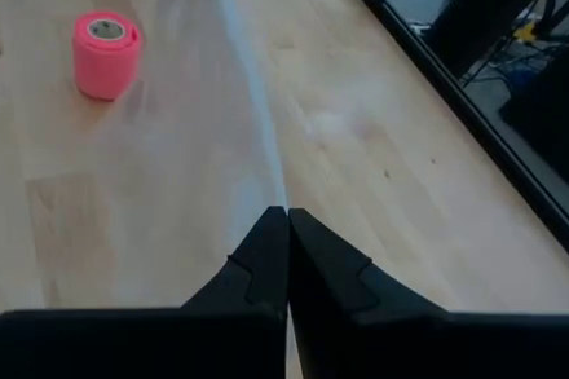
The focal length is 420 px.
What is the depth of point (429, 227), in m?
0.390
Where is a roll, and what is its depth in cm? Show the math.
Location: (107, 36)
Opposite edges: (107, 12), (107, 100)
Apparent size = 100 − 12 = 88 px
Real size ≈ 7.2 cm
Depth = focal length × real size ÷ apparent size = 420 × 7.2 ÷ 88 = 34.4 cm
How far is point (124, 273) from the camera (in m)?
0.281
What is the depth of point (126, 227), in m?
0.301
